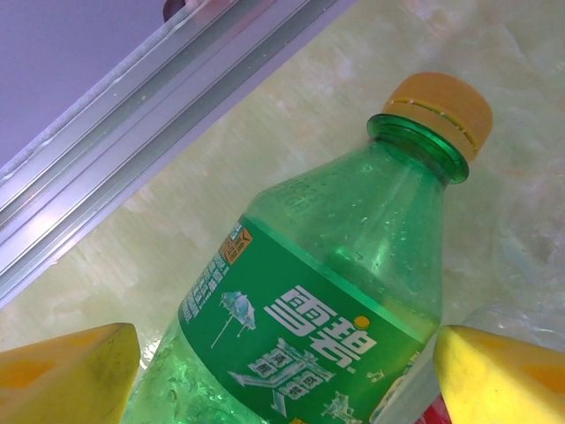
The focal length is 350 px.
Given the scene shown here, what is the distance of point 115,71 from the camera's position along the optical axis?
0.18m

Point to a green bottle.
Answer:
[353,247]

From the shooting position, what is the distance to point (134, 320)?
0.434 ft

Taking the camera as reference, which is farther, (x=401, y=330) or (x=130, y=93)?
(x=130, y=93)

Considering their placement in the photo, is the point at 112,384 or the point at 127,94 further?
the point at 127,94

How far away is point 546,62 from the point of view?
0.441 feet

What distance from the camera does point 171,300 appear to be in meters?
0.13

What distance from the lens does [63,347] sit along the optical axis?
75 mm

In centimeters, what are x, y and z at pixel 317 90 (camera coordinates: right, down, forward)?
(1.4, -4.7, 13.5)

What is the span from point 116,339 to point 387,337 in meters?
0.07

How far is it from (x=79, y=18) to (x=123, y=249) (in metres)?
0.10

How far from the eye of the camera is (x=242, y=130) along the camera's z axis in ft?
0.44

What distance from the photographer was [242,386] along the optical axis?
0.273ft

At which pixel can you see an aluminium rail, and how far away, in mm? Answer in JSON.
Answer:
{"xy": [132, 150], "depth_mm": 153}

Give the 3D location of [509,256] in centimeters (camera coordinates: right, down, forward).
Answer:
(8.7, 1.7, 13.1)

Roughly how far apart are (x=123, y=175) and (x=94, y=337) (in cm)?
8.5

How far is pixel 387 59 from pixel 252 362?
4.71 inches

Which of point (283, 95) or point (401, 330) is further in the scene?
point (283, 95)

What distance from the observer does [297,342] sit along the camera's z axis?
0.08 meters
